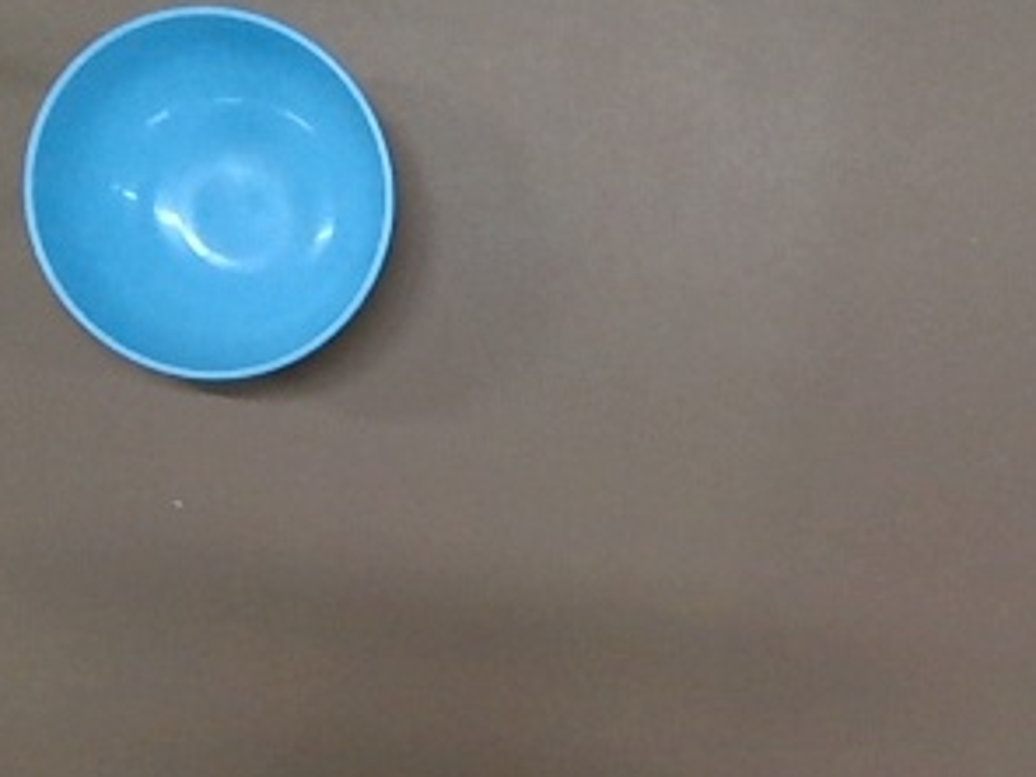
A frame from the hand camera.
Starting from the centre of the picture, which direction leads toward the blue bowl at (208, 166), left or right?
Left.
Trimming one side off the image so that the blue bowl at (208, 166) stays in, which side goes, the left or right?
Right.
